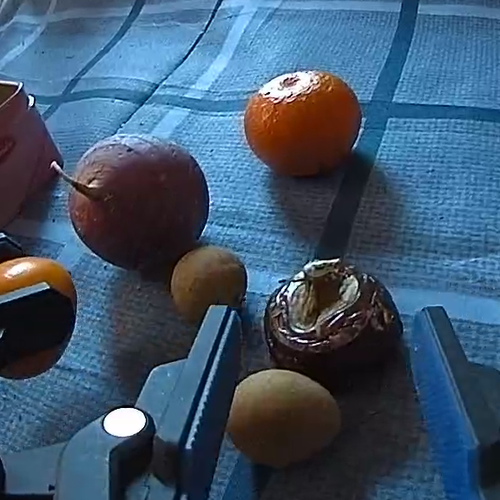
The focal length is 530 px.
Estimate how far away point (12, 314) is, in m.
0.118
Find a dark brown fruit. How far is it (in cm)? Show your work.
Location: (333, 319)
Opposite edges: (269, 355), (388, 291)
Size in the image = √((388 - 269)² + (355 - 291)²) = 135 px
True size ≈ 3.8 cm
Distance = focal length · true size / size in the image = 530 · 3.8 / 135 = 14.9 cm
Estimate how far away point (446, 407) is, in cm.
8.6
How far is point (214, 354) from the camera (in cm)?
10.0
